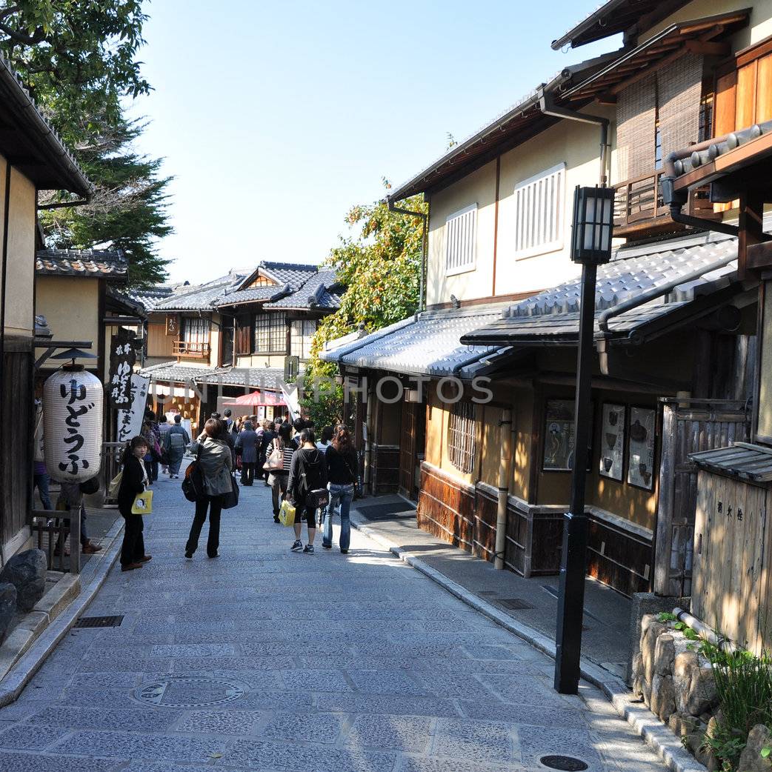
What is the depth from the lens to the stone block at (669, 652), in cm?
695.3
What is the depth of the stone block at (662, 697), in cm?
689.8
